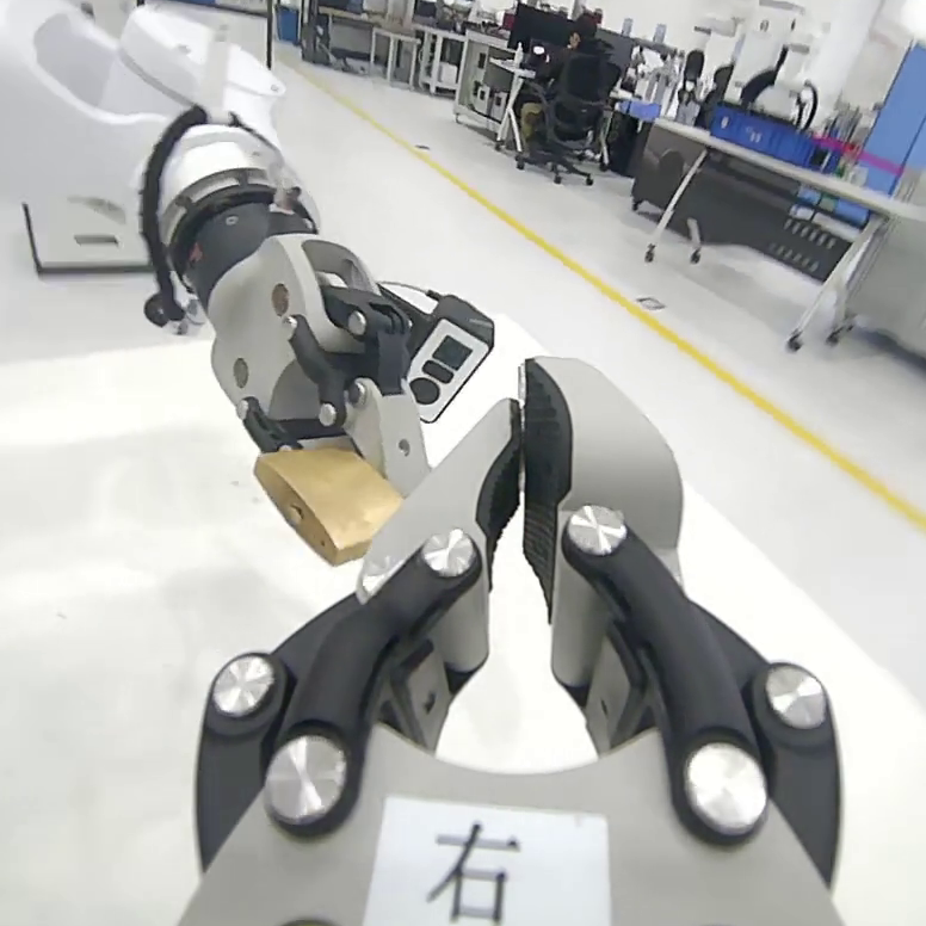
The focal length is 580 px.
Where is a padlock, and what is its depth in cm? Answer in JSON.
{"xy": [326, 510], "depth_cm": 17.9}
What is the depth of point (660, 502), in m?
0.091
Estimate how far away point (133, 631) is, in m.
0.310
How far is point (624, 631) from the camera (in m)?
0.075
